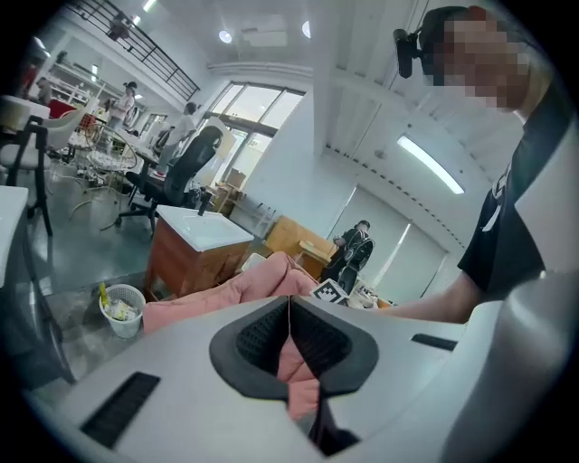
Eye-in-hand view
Tell me the distance from the viewpoint to the cushion near (244, 290). Give it in feet.
=> 2.1
Where along the depth axis is the spot at pixel (297, 144), counting from the camera? Give it in feet.
=> 10.6
Range to the spot at pixel (363, 137)? Give it in feet.
=> 6.8
